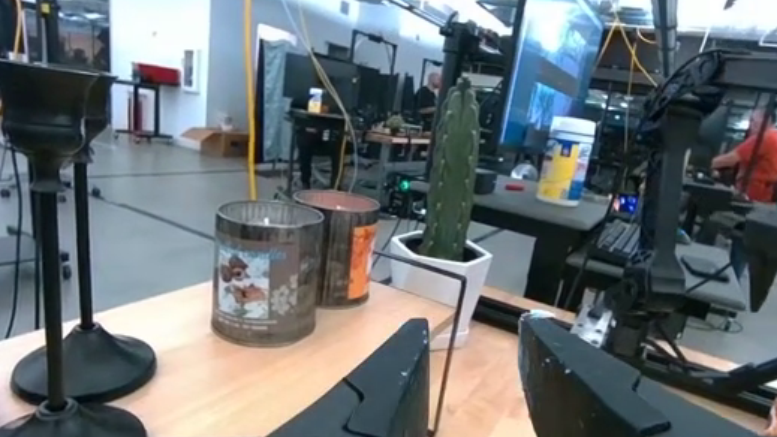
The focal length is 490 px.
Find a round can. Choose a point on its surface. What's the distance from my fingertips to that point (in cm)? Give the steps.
Where the fingertips would meet: pixel (470, 333), depth ≈ 11.0 cm
Round can: pixel (267, 229), depth ≈ 31.6 cm
Ahead = object depth - fingertip depth = 31.6 - 11.0 = 20.6 cm
Right of the fingertips ≈ -11.3 cm
Down from the fingertips ≈ -3.2 cm
Distance = sqrt(ahead^2 + right^2 + down^2) = sqrt(20.6^2 + (-11.3)^2 + (-3.2)^2) = 23.7 cm
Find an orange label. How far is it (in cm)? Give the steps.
Pixel: (364, 234)
Edges: (358, 297), (364, 226)
Apparent span = sqrt((364 - 358)^2 + (297 - 226)^2) = 71 px
Physical span ≈ 6.6 cm
Depth = focal length * physical span / apparent span = 490 * 6.6 / 71 = 45.5 cm
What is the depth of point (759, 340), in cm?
308.7
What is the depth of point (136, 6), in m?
5.166
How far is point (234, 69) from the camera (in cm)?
550.7
